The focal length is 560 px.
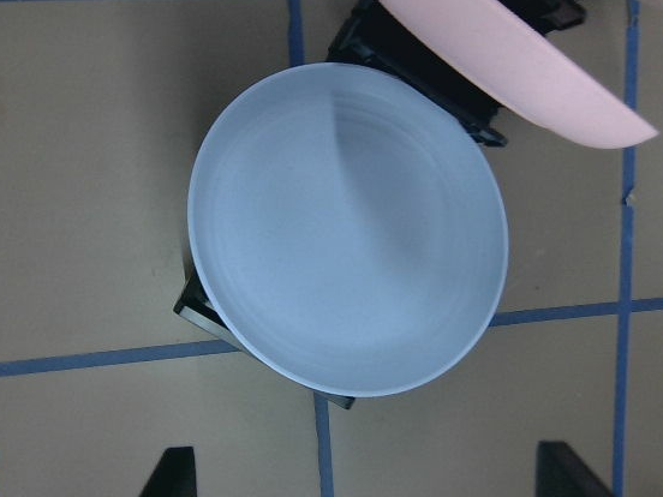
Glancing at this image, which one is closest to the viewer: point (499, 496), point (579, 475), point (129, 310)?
point (579, 475)

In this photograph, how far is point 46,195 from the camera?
351 millimetres

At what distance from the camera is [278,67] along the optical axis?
36.2cm

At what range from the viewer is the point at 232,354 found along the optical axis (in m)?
0.388

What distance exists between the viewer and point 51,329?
364 millimetres

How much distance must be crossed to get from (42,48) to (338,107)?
184 mm

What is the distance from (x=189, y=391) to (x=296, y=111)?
20.6cm

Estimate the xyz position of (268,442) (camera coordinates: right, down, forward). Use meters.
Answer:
(-0.046, 0.142, 0.403)

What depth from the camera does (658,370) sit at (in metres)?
0.449

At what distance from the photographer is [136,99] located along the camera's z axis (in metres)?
0.351

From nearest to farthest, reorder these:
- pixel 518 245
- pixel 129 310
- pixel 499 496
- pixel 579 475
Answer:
pixel 579 475
pixel 129 310
pixel 518 245
pixel 499 496

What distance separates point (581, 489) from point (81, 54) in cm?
34.9

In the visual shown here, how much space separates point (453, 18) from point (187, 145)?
20.3cm

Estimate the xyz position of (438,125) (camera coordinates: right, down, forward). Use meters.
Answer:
(0.067, -0.077, 0.353)

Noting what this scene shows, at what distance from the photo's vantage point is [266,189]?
0.357 metres

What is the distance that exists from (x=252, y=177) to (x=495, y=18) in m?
0.186

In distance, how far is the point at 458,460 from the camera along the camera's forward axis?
43.2 cm

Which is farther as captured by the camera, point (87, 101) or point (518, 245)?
point (518, 245)

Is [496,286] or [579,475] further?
[496,286]

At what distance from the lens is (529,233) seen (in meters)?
0.412

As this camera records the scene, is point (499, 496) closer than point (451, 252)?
No

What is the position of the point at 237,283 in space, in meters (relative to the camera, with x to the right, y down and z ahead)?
(-0.060, 0.023, 0.355)

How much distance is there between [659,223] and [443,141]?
198 millimetres
